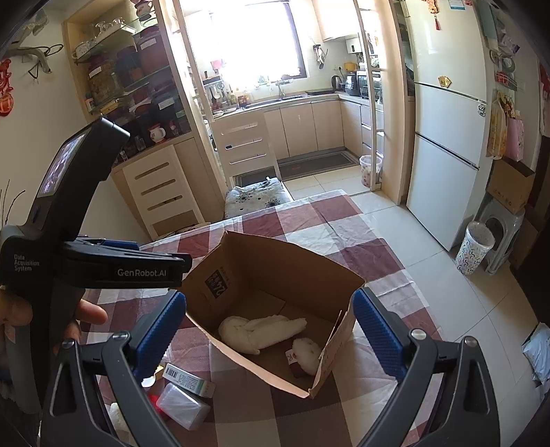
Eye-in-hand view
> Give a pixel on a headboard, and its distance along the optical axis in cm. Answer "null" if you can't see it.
null
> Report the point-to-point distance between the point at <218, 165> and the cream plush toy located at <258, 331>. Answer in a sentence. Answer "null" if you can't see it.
That's roughly 127.0 centimetres.
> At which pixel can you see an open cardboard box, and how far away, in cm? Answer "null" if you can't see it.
<292, 265>, 31.4 centimetres
